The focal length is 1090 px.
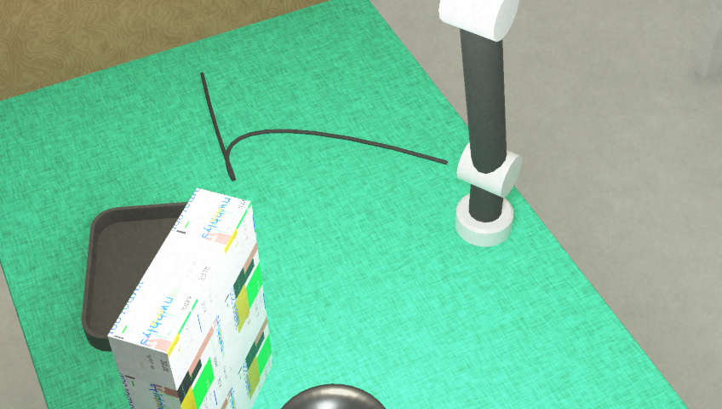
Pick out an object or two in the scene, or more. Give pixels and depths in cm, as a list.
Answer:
- box [197,314]: 106.8 cm

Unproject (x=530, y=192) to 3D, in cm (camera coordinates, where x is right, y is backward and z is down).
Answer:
(41.6, -267.2, -3.0)

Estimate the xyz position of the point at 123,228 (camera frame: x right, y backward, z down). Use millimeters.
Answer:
(-328, -1513, 34)

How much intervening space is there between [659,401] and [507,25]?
0.50 meters

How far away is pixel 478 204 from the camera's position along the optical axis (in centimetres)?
144.5

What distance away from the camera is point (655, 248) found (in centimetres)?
254.8

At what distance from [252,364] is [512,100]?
1755 mm

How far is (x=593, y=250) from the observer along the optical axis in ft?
8.36

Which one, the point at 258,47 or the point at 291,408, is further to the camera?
the point at 258,47

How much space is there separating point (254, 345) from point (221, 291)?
17.3cm

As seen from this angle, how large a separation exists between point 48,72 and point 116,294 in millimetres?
447

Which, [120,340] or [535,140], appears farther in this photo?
[535,140]

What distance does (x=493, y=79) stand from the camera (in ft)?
4.03

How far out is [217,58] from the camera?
1.75 meters

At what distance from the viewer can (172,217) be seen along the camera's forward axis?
152.4 centimetres

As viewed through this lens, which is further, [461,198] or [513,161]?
[461,198]

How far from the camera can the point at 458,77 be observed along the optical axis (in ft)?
9.70

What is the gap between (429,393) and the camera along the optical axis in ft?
4.37
